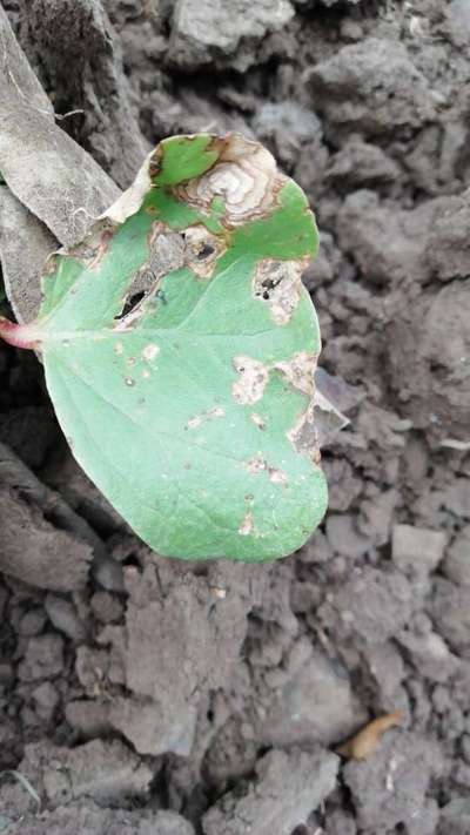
how long the dead leaf fragment at pixel <369, 736> in real life
17 millimetres.
How far off is the tan leaf lesion at pixel <236, 181> from whoever took this picture?
A) 176 millimetres B) 338 millimetres
A)
Judging by the image, how wide do you think the dead leaf fragment at pixel <369, 736> is?
5 millimetres.
What distance separates the dead leaf fragment at pixel <369, 736> from the camera?
A) 241 millimetres B) 119 millimetres C) 59 millimetres D) 488 millimetres
A)
